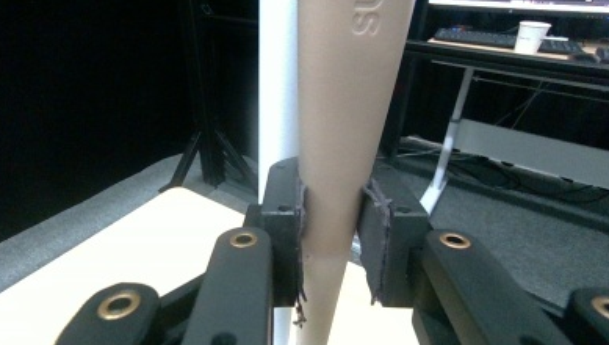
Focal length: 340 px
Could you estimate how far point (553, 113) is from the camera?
1.55 m
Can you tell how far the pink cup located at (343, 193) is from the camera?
No pink cup in view
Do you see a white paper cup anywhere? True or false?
True
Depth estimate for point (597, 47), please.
1.08 m
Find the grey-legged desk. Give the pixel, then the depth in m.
(512, 149), 1.47 m
